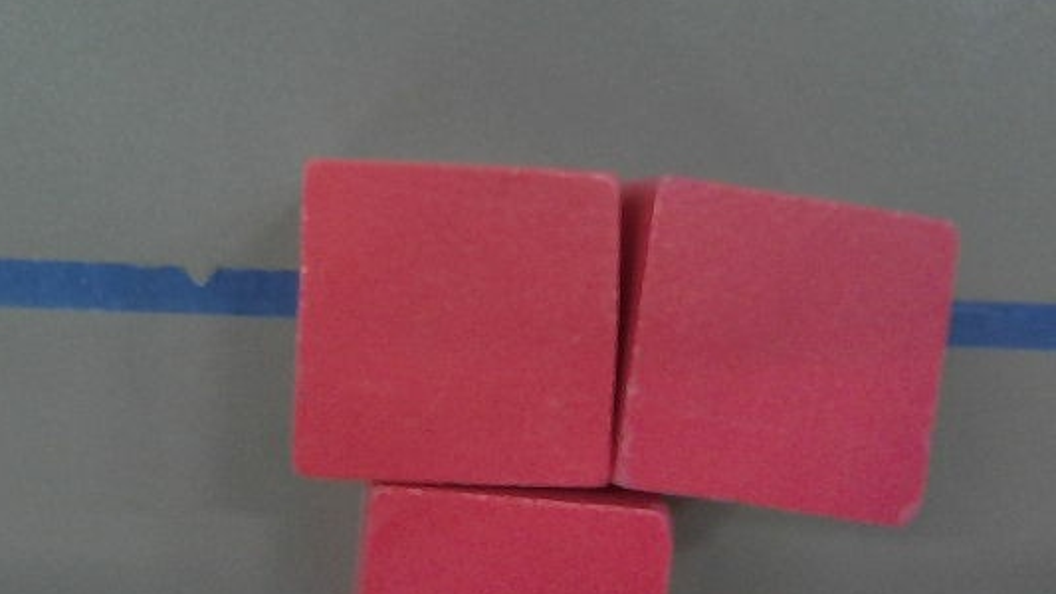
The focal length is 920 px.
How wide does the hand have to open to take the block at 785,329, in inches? Something like 2 in.
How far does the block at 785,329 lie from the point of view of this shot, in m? 0.15 m, roughly.
